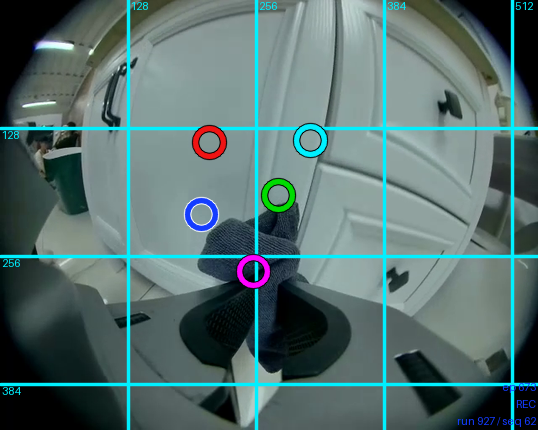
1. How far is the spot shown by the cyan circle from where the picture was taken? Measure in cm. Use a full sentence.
Measured from the camera, the spot shown by the cyan circle is 8 cm away.
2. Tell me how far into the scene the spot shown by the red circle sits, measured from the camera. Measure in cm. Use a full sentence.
The depth of the spot shown by the red circle is 9 cm.
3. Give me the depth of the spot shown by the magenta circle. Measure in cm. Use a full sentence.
The z-distance from the camera to the spot shown by the magenta circle is 8 cm.
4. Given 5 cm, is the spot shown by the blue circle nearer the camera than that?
No.
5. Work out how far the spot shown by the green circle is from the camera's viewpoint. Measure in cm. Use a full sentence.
Looking through the camera, the spot shown by the green circle is about 10 cm away.
